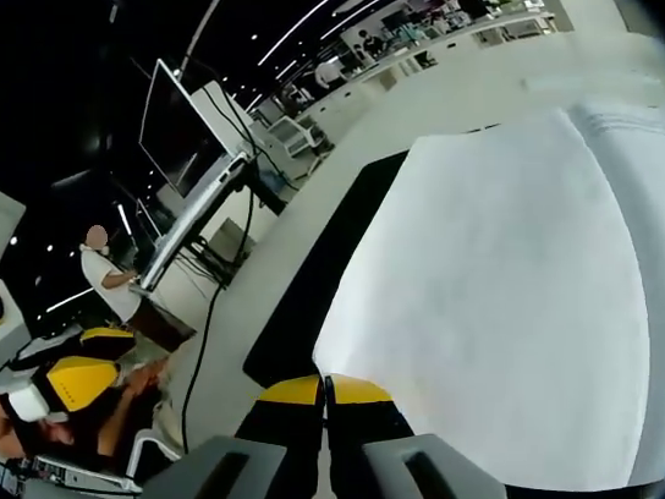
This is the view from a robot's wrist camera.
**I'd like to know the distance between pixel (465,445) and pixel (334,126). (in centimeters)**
Roughly 284.1 centimeters.

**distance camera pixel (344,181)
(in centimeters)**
Roughly 38.8 centimeters.

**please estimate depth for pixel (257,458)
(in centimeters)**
Roughly 4.5 centimeters.

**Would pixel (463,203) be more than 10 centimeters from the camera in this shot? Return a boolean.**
True

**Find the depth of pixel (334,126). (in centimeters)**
Roughly 254.6 centimeters.

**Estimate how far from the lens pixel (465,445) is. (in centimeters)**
Roughly 7.4 centimeters.

